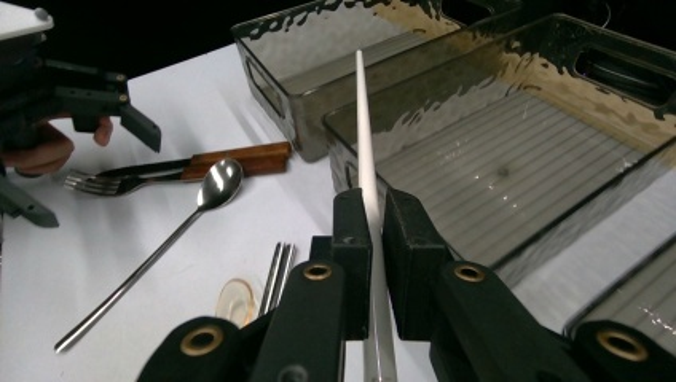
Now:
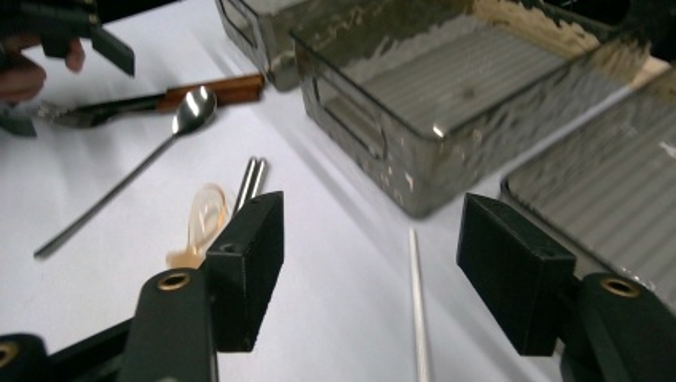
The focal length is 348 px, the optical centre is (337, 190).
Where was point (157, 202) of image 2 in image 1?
[180, 288]
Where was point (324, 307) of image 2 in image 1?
out of view
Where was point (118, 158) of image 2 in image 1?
[140, 233]
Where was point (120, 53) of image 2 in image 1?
[147, 131]
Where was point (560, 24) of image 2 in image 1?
[597, 97]
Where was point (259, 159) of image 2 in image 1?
[286, 245]
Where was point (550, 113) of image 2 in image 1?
[599, 212]
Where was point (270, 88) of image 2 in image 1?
[296, 156]
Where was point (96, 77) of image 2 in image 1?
[121, 136]
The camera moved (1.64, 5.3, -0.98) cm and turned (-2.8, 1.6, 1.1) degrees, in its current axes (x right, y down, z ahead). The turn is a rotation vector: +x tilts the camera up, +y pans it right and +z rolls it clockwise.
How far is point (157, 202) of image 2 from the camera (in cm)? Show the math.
In image 1: (180, 288)
Lens distortion: small
Without the rotation = (180, 288) rotated by (2.8, -1.6, -1.1) degrees = (172, 274)
Disparity in y = 274 - 202 = 72 px
Pixels from centre = 274 - 190 = 84 px
Depth = (focal length × move down - pixels from centre × move ahead) / disparity = (348 × 5.3 - 84 × (-0.98)) / 72 = (1844.4 - (-82.32)) / 72 = 1926.72 / 72 = 26.8 cm
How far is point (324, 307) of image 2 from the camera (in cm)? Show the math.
In image 1: out of view, so can't triangulate
Estimated depth ≈ 20.2 cm
